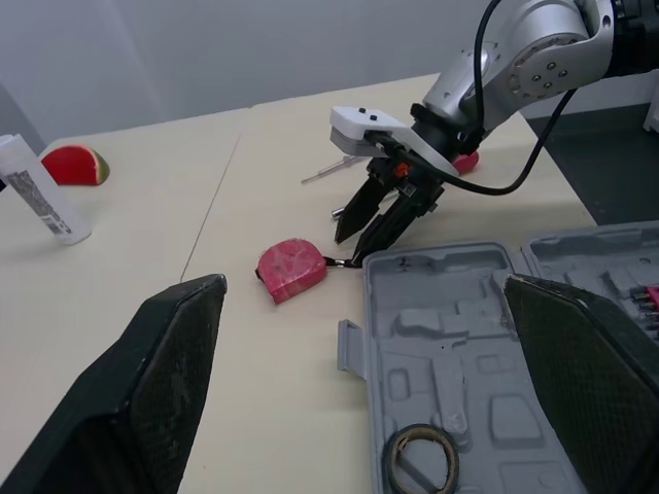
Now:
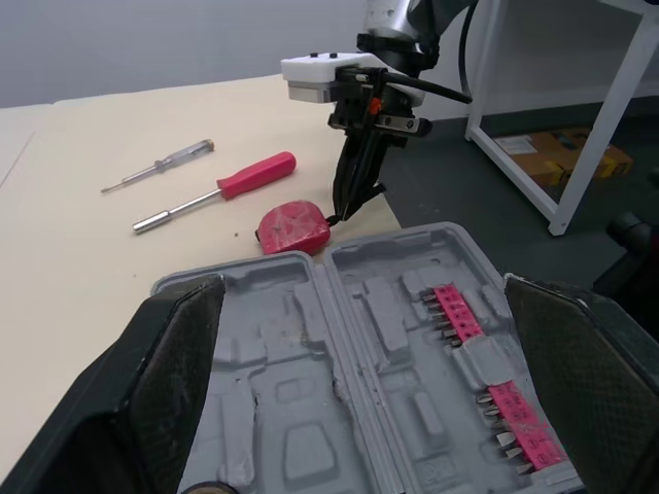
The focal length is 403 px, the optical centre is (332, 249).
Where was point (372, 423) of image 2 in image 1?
hidden
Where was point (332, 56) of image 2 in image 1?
moved
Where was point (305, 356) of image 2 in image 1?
[505, 336]
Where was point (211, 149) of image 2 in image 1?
hidden
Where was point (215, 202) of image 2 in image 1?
hidden
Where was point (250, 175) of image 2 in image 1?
hidden
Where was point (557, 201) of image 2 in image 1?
out of view
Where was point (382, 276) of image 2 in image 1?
[585, 270]
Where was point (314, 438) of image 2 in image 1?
[518, 409]
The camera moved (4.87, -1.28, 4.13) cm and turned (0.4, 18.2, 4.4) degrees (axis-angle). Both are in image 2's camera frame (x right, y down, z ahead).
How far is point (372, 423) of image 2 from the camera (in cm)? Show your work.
In image 1: hidden, so can't triangulate
Depth: about 22.0 cm
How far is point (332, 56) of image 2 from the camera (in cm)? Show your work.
In image 1: it moved, so can't triangulate
Depth: about 26.2 cm
